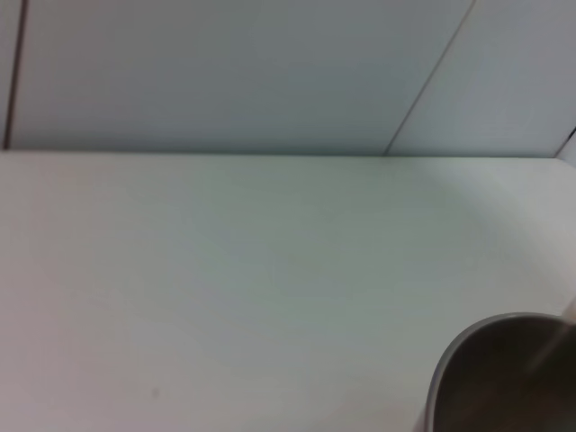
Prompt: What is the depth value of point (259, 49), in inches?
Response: About 17.2 in.

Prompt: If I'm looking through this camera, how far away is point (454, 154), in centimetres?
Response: About 69.4 cm.

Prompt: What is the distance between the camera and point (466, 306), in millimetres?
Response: About 437 mm.

